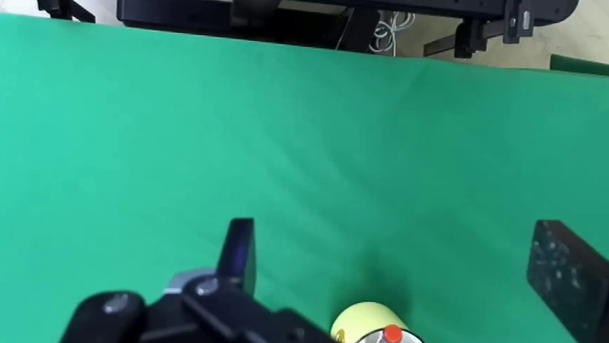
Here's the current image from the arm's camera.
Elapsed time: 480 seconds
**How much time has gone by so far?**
480 seconds have gone by.

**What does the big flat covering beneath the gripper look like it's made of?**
It looks like it's made of fabric.

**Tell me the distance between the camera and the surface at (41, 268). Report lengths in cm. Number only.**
52.7

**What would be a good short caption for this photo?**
Gripper above a green workspace

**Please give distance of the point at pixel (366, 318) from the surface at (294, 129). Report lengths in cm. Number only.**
21.5

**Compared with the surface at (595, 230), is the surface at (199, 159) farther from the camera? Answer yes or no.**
No.

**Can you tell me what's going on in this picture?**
A dark gripper hovers over a green surface, with a pale yellow rounded object with a red part partly visible at the bottom edge.

